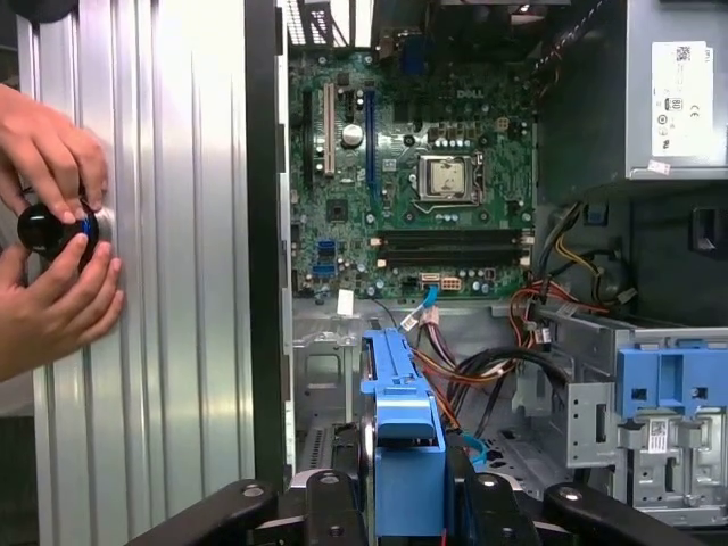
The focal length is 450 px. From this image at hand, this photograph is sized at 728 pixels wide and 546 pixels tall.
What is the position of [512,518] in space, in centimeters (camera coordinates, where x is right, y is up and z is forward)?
(3.1, -4.9, 9.2)

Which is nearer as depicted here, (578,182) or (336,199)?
(578,182)

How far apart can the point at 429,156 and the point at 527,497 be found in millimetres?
376

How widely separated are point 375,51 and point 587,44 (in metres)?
0.19

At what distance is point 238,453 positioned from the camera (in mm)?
471

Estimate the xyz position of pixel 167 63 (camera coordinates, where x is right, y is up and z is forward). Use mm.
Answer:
(-199, 218, 451)

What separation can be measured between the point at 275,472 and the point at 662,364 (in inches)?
10.77

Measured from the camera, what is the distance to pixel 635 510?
0.10 meters

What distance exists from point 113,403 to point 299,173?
306 mm

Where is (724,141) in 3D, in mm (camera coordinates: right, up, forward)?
(250, 95, 309)

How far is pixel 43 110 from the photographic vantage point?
1.379 ft

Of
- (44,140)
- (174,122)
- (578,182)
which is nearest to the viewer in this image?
(578,182)

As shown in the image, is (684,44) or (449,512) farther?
(684,44)

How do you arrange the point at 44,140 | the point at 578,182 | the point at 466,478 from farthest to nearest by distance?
the point at 44,140
the point at 578,182
the point at 466,478

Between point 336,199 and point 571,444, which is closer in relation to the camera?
point 571,444

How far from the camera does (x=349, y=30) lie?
0.40 metres

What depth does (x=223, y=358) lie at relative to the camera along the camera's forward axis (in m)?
0.47

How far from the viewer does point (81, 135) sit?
430 mm

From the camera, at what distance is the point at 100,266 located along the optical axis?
0.43 metres

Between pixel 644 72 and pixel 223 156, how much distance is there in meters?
0.37

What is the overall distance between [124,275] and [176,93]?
19.3 centimetres

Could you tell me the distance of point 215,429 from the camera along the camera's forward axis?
1.539 ft

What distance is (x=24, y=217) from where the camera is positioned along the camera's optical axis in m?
0.40
